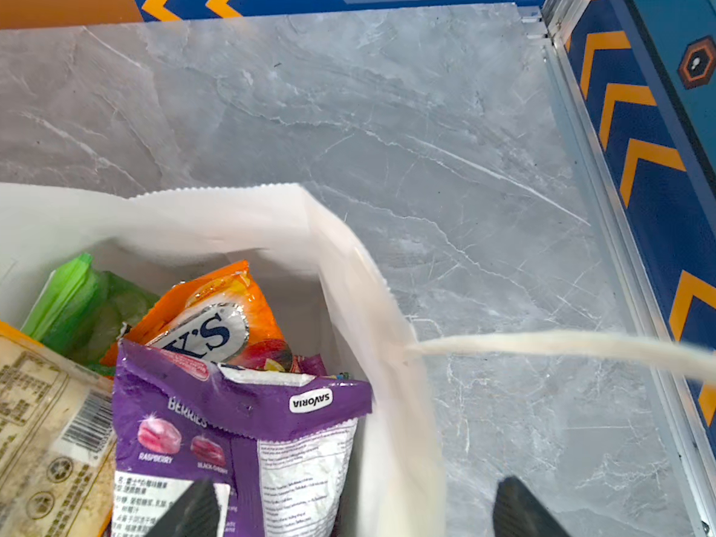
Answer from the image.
**Pick the nearer of pixel <566, 524> and pixel <707, 407>.
(A) pixel <566, 524> (B) pixel <707, 407>**
(A) pixel <566, 524>

**Range to pixel <537, 389>?
(A) 61.9 cm (B) 40.2 cm**
(B) 40.2 cm

**Report the depth value at pixel <637, 336>.
(A) 10.1 cm (B) 43.4 cm (C) 20.9 cm**
(B) 43.4 cm

**Please tell me the depth of pixel <0, 167> as seen from the camera.
(A) 45.2 cm (B) 27.6 cm**
(A) 45.2 cm

